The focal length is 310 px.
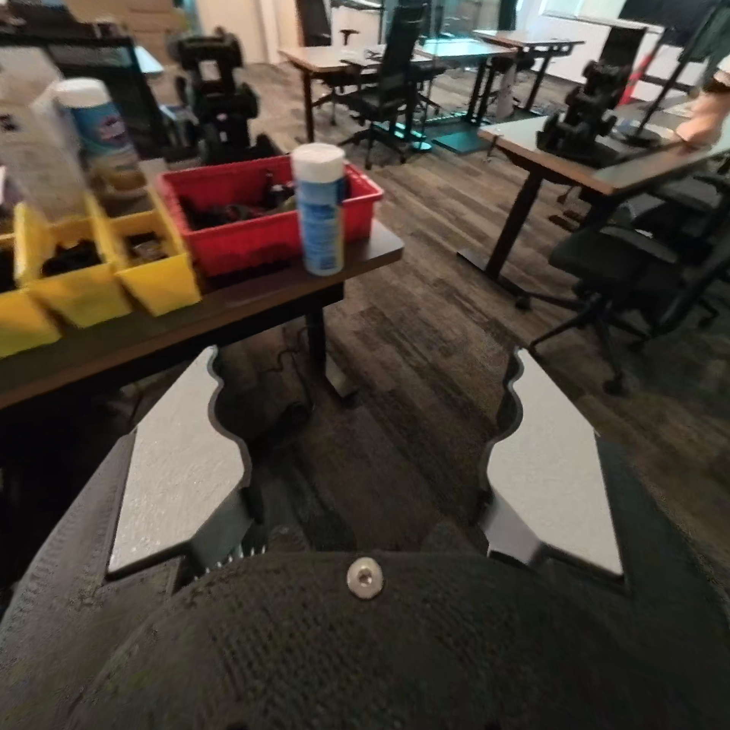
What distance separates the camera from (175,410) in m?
0.089

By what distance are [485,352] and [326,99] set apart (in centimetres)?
371.0

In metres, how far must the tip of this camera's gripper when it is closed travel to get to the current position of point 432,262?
2.041

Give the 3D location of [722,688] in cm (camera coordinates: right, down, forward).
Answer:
(4.9, 4.5, 4.2)

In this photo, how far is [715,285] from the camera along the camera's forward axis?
6.692 ft

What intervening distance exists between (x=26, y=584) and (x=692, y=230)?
2152 millimetres

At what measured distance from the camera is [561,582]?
53 millimetres

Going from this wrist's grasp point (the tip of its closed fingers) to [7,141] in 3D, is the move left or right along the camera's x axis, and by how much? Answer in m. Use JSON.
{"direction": "left", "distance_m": 0.665}

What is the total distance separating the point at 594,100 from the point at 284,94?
447.6cm

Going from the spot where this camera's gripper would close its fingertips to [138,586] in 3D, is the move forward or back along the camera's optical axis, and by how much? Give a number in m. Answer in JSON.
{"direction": "back", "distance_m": 0.101}

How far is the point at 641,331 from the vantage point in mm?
1563

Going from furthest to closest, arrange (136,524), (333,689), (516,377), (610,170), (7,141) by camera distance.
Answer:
(610,170), (7,141), (516,377), (136,524), (333,689)

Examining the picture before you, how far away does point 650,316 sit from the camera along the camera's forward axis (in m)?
1.246

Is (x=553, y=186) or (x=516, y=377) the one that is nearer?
(x=516, y=377)

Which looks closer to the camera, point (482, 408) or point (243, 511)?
point (243, 511)

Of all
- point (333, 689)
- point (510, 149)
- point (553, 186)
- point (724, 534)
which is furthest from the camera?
point (553, 186)

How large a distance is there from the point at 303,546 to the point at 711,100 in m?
2.780

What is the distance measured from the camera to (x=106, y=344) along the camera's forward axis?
0.509 meters

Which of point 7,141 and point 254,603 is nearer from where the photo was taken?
point 254,603

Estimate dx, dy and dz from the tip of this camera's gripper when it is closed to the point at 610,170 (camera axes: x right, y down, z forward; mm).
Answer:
(1057, -822, 1167)

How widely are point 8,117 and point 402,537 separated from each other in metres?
1.380

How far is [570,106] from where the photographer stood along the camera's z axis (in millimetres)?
1326

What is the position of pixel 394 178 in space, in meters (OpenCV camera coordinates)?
(0.273, -1.707, 2.797)

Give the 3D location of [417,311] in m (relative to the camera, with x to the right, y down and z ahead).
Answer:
(0.297, -0.305, 1.739)

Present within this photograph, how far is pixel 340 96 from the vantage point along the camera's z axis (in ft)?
8.952

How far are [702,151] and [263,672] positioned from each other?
2570 millimetres

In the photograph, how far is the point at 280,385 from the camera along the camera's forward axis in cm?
138.7
